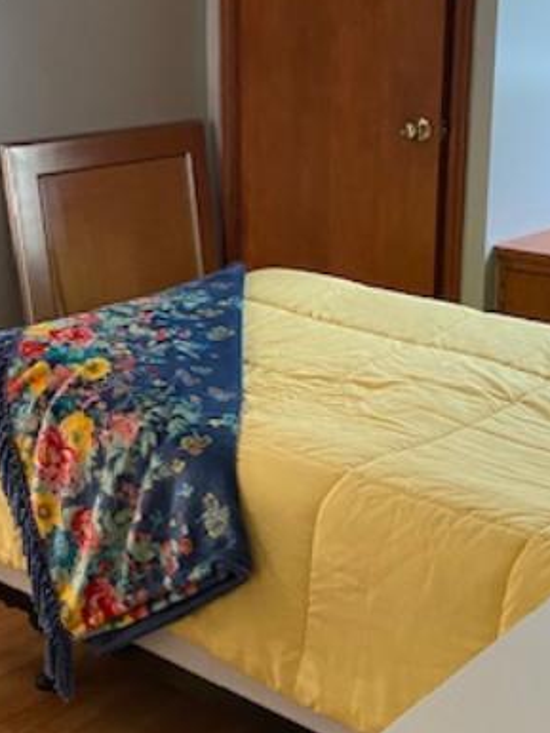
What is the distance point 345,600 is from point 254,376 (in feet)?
2.07

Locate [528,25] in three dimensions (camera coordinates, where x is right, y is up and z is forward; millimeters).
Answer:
(719, 970, 3497)

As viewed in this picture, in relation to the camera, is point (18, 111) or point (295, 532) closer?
point (295, 532)

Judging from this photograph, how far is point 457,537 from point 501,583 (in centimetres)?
9

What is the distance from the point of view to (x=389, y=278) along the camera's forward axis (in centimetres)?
378

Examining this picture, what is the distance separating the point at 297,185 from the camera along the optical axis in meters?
3.93

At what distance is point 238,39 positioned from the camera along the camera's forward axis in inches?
156

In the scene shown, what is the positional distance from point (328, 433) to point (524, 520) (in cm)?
44

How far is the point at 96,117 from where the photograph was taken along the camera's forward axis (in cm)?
376

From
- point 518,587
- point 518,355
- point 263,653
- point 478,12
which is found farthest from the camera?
point 478,12

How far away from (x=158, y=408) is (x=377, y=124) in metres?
1.75

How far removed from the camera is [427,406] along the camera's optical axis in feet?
7.42

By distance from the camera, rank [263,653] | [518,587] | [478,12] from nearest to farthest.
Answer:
[518,587], [263,653], [478,12]

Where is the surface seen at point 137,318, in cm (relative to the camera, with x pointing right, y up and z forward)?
(-30, 10, 269)

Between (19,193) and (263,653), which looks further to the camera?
(19,193)

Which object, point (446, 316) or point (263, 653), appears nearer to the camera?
point (263, 653)

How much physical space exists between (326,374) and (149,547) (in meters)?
0.54

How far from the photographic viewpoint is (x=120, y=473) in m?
2.18

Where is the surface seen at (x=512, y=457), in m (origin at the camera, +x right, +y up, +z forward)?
(0.38, -0.15, 2.03)

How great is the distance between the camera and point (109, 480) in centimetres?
218

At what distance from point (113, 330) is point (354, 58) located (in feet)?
4.94

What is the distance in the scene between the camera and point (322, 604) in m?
1.98

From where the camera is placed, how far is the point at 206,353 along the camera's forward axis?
8.29 feet
